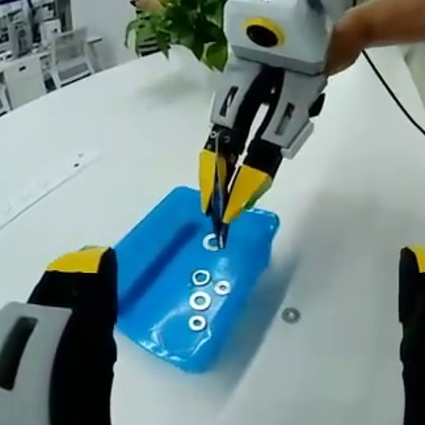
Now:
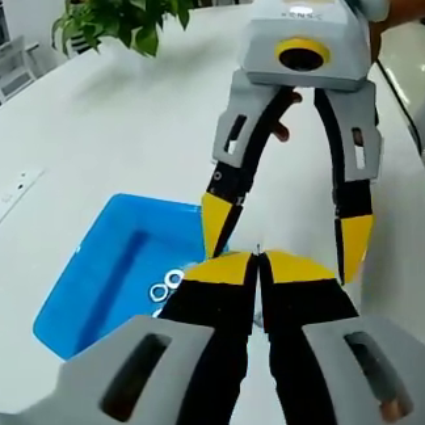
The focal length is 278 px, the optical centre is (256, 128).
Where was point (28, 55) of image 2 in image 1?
[89, 47]
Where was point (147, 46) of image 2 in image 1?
[216, 61]
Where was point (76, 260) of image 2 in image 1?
[132, 236]
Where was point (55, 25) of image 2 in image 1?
[130, 25]
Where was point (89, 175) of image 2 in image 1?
[148, 167]
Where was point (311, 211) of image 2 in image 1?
[348, 232]
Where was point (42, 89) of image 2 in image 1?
[105, 82]
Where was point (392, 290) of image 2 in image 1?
hidden
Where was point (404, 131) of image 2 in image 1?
out of view
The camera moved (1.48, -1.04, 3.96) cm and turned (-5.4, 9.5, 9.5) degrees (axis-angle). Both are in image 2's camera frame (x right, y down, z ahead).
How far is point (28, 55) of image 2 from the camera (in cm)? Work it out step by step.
In image 1: (89, 47)
Lens distortion: too large to triangulate
Depth ≈ 200.7 cm
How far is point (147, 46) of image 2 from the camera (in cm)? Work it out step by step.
In image 1: (216, 61)
Lens distortion: too large to triangulate
Depth ≈ 59.9 cm
